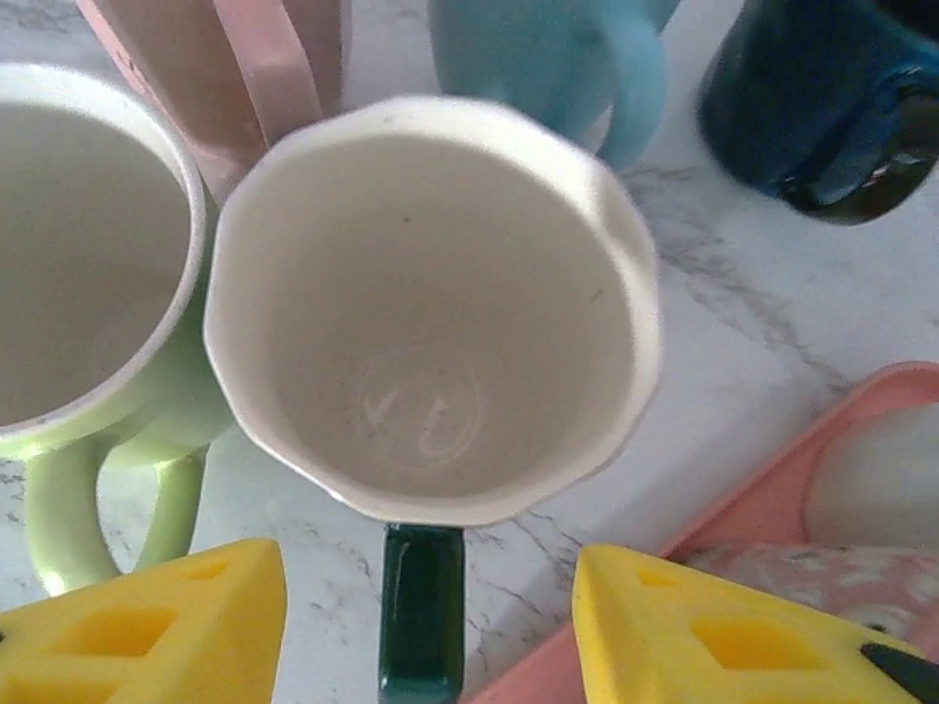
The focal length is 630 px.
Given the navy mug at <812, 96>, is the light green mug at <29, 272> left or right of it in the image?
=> left
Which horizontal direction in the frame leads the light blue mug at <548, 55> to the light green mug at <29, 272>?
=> left
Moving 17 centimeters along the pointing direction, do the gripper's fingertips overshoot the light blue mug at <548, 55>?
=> yes
